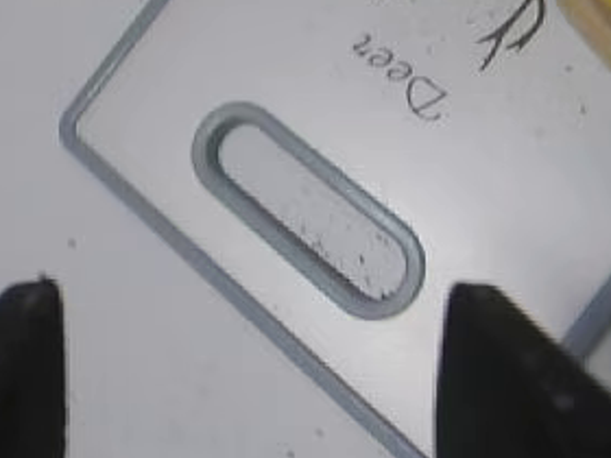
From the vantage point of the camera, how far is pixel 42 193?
461 millimetres

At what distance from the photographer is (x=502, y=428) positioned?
3.93 inches

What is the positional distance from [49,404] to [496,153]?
0.31 m

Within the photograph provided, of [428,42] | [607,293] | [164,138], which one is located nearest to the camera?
[607,293]

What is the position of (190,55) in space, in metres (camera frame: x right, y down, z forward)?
(-0.048, -0.072, 0.443)

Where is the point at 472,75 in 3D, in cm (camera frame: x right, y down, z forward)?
(6.3, -5.8, 40.9)

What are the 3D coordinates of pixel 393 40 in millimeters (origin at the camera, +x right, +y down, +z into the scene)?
(35, -74, 419)

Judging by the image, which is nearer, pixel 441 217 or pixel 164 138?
pixel 441 217

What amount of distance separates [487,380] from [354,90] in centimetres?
32.5

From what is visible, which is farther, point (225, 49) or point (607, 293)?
point (225, 49)

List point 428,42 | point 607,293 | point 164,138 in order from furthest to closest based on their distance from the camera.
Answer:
point 164,138
point 428,42
point 607,293

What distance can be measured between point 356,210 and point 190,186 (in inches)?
2.72

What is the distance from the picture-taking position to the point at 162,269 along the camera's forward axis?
0.44m

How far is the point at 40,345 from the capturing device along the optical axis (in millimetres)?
107

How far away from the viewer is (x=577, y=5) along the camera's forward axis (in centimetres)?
40.1

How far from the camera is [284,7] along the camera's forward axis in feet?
1.42

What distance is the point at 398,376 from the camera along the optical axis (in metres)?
0.41

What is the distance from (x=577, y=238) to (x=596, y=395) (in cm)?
30.4

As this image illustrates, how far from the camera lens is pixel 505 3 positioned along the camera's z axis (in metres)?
0.41

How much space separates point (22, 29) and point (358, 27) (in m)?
0.16

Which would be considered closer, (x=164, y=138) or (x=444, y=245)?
(x=444, y=245)

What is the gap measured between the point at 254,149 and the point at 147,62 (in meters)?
0.06

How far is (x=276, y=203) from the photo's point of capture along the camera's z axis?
43.1 centimetres
